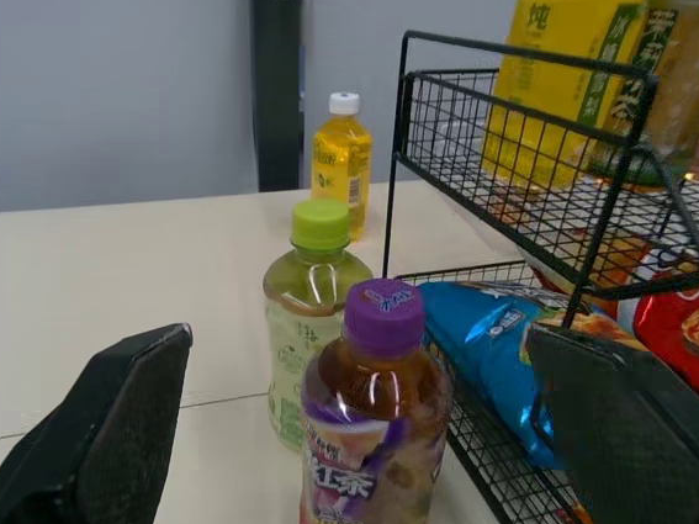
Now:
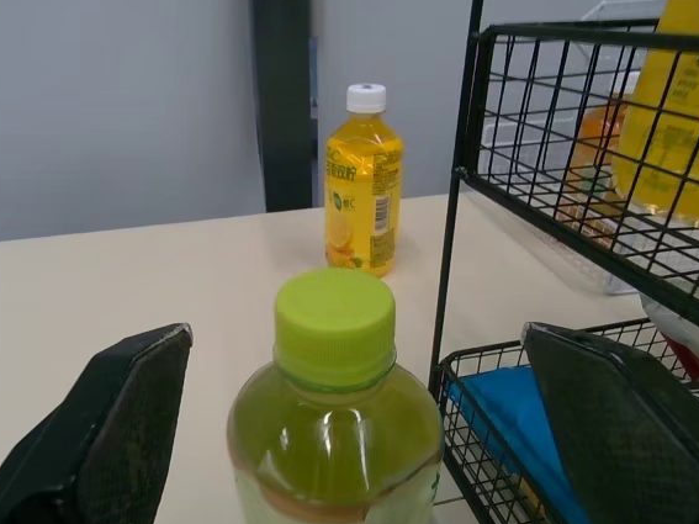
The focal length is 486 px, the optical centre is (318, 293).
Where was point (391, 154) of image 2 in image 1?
[362, 146]
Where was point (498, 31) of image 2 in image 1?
[415, 75]
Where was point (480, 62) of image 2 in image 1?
[406, 91]
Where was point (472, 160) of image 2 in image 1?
[403, 148]
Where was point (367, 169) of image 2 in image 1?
[344, 156]
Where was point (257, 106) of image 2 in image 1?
[254, 103]
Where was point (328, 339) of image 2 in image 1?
[318, 227]
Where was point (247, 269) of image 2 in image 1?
[249, 233]
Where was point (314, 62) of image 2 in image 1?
[303, 67]
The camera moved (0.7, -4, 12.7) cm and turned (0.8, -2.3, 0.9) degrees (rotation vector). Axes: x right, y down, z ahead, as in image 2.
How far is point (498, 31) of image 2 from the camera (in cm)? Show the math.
Match in image 1: (415, 75)
Lens distortion: small
With the camera's turn undone = (415, 75) rotated by (-0.8, 2.3, -0.9) degrees = (431, 80)
Parallax in x = 431 - 498 = -67 px
Pixels from centre = 431 - 318 = 113 px
Depth = (focal length · move right - pixels from centre · move ahead) / parallax = (486 · 0.7 - 113 · 12.7) / (-67) = (340.2 - 1435.1) / (-67) = -1094.9 / (-67) = 16.3 cm
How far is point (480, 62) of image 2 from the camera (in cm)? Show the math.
Match in image 1: (406, 91)
Lens distortion: small
With the camera's turn undone = (406, 91) rotated by (-0.8, 2.3, -0.9) degrees = (423, 96)
Parallax in x = 423 - 480 = -57 px
Pixels from centre = 423 - 318 = 105 px
Depth = (focal length · move right - pixels from centre · move ahead) / parallax = (486 · 0.7 - 105 · 12.7) / (-57) = (340.2 - 1333.5) / (-57) = -993.3 / (-57) = 17.4 cm
